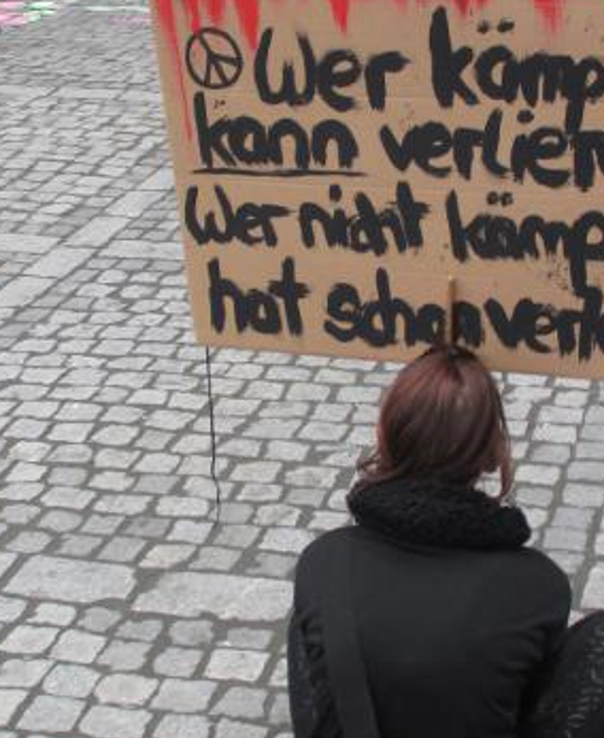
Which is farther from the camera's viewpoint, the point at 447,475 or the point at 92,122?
the point at 92,122

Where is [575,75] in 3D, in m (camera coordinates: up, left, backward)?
(0.60, -0.56, -3.36)

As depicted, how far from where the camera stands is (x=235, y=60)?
3642mm

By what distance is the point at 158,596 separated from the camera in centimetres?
393

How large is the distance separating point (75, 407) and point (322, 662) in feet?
8.21

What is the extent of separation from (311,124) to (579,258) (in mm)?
654

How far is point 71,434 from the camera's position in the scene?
4806 millimetres

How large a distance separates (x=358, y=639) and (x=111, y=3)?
28.6ft

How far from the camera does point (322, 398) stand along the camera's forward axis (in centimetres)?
498

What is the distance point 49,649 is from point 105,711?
0.29m

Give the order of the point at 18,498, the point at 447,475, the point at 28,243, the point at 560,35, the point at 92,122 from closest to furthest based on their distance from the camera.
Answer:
the point at 447,475 < the point at 560,35 < the point at 18,498 < the point at 28,243 < the point at 92,122

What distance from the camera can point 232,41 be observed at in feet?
11.9

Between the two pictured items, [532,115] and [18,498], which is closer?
[532,115]

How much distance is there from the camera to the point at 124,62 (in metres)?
9.27

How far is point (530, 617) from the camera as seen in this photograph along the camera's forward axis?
8.43ft

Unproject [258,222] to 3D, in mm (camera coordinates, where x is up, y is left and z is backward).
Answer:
(329, 97, -3756)

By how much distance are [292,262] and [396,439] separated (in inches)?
43.9

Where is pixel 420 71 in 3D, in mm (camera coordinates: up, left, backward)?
(622, -247, -3475)

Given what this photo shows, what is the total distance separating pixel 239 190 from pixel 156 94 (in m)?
4.93

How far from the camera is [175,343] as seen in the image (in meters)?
5.40

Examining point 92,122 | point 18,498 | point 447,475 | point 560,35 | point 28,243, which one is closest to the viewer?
point 447,475

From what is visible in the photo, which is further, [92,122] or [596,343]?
[92,122]

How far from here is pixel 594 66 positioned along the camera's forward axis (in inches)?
132
